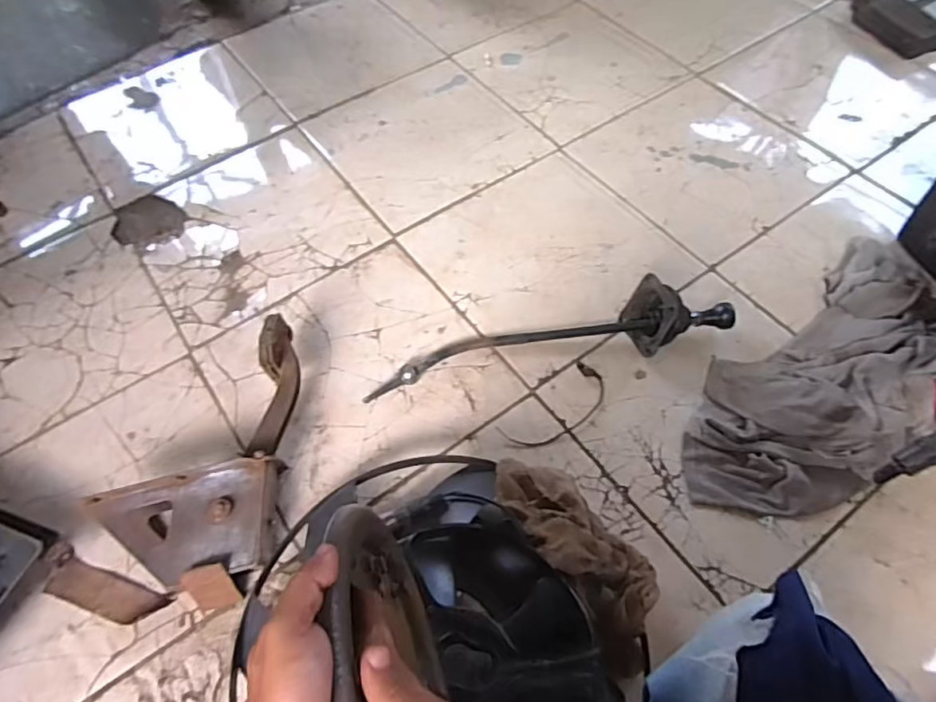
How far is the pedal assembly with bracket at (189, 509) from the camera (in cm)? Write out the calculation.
Endpoints: (47, 593), (295, 349)
Actual size ≈ 48.9 cm
Size in pixels = sqrt((295 - 47)^2 + (593 - 349)^2) = 348 px
Focal length ≈ 590 px
Distance from the camera = focal length * actual size / size in pixels = 590 * 48.9 / 348 = 82.9 cm
